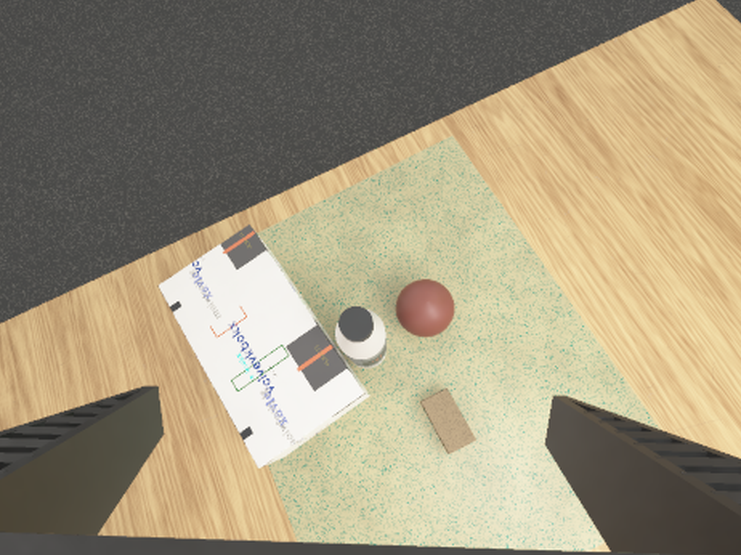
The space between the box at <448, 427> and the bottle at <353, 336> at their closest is 6 centimetres.
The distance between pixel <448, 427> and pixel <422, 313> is 13 centimetres.
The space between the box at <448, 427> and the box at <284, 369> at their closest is 6 centimetres.
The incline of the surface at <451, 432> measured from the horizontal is 1°.
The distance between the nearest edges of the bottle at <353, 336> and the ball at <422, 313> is 2 centimetres.
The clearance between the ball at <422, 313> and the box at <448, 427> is 6 centimetres.
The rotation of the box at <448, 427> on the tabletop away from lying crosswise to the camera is 63°.
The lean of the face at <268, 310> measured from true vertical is 90°.
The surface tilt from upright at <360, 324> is 89°.
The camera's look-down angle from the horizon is 71°.
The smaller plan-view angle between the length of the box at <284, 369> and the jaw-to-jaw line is 54°.
